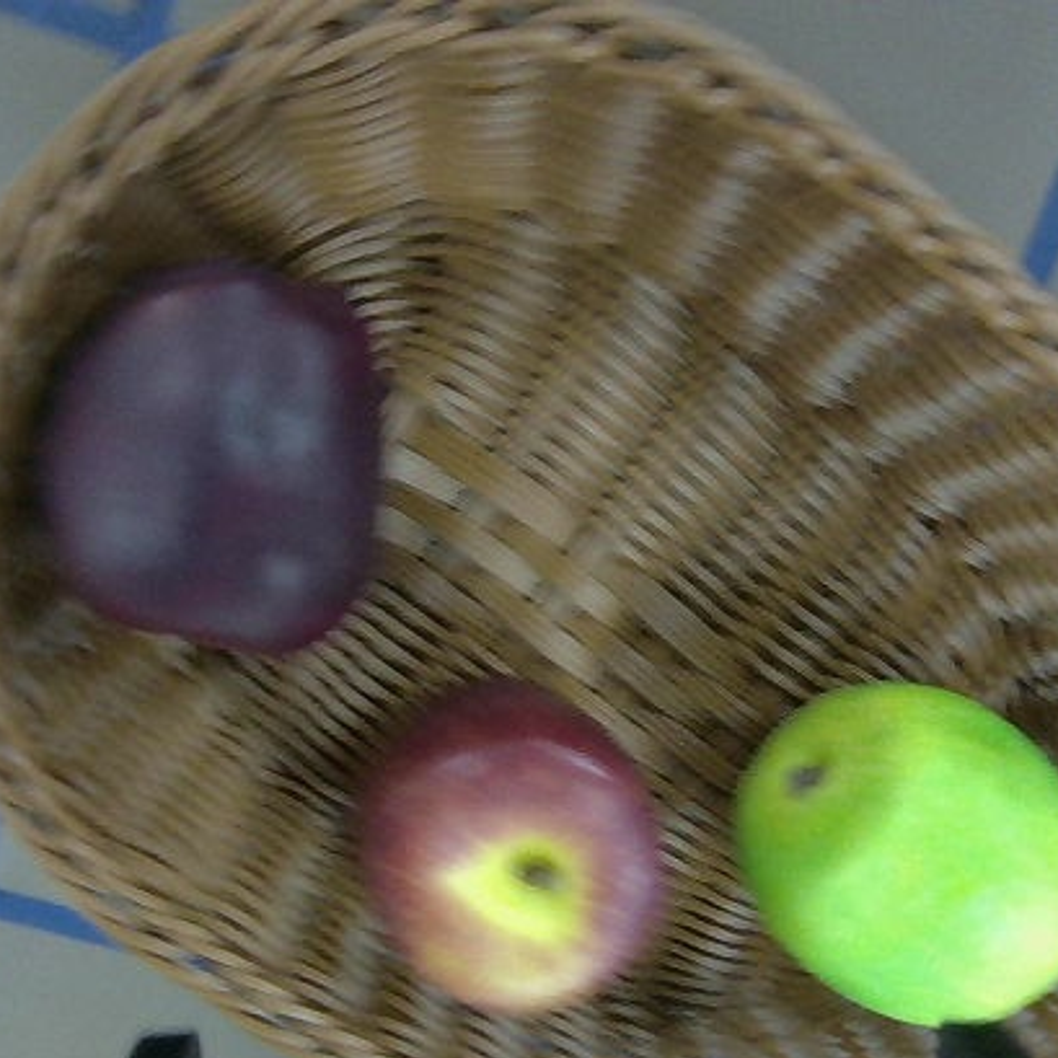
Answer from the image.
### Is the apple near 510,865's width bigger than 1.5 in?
yes

